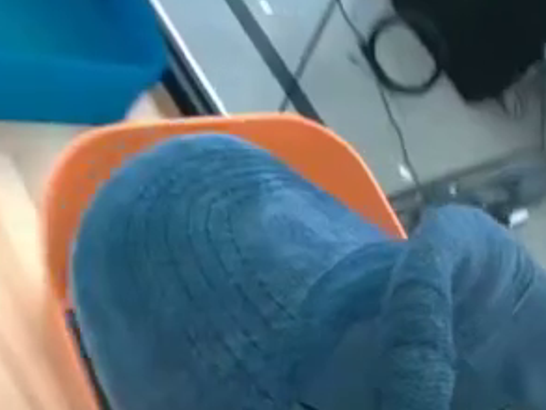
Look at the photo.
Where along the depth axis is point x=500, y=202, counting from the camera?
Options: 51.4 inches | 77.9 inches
51.4 inches
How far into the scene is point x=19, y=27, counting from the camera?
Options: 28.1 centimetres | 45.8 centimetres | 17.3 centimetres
45.8 centimetres
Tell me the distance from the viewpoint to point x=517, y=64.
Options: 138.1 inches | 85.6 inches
85.6 inches
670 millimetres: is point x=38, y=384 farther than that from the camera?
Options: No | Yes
No
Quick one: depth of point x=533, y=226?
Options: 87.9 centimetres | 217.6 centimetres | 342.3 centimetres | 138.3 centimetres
217.6 centimetres
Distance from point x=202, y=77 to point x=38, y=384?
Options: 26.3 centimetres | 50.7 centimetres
26.3 centimetres
